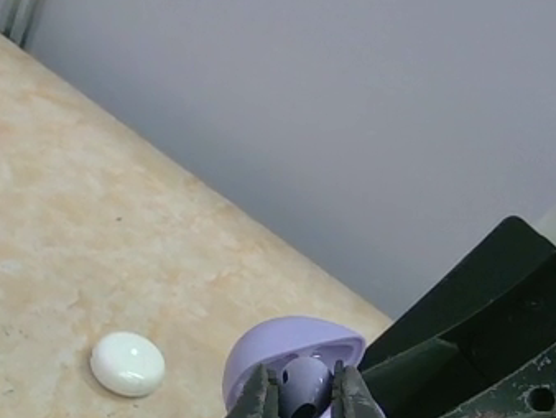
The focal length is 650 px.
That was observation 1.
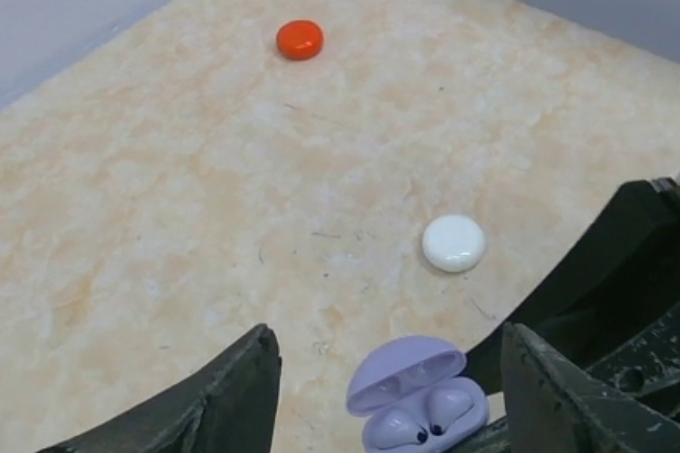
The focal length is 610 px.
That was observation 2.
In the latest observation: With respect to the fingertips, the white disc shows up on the right side of the frame.
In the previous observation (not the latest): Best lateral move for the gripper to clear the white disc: right.
